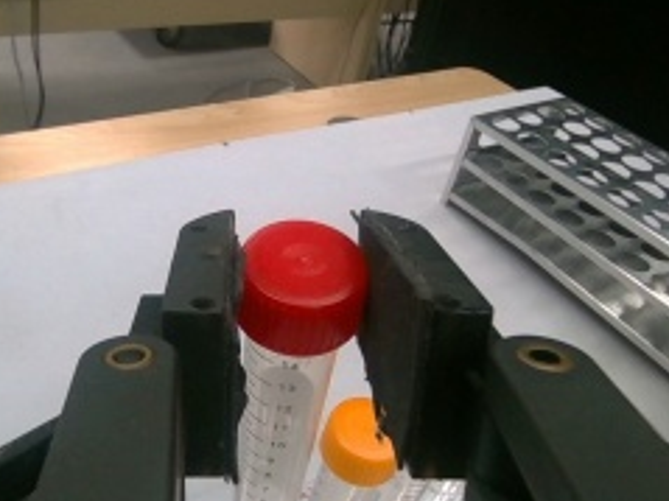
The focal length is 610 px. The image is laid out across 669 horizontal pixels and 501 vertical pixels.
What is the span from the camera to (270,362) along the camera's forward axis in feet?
0.334

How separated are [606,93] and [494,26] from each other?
1.063ft

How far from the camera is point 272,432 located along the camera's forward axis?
11.9cm

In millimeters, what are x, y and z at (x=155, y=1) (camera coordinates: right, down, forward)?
(-476, -663, 1562)

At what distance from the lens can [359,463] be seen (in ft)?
0.501

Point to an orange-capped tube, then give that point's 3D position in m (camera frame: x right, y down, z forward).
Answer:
(356, 460), at (0.005, 0.052, 0.153)

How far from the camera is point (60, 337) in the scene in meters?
0.305

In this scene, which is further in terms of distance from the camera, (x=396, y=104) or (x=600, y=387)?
(x=396, y=104)

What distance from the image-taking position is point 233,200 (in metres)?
0.432

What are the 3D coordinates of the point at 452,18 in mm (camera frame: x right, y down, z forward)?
(281, -572, 1563)

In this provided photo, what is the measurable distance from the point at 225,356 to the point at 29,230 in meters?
0.338

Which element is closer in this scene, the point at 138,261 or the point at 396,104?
the point at 138,261

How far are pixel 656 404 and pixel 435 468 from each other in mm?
324

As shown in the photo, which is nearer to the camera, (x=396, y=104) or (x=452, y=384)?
(x=452, y=384)

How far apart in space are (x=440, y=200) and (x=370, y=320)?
0.390 meters

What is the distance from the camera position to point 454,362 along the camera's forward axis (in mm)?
82

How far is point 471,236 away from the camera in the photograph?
45.4 cm

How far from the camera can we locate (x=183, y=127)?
53.6 cm

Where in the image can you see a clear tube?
(286, 340)
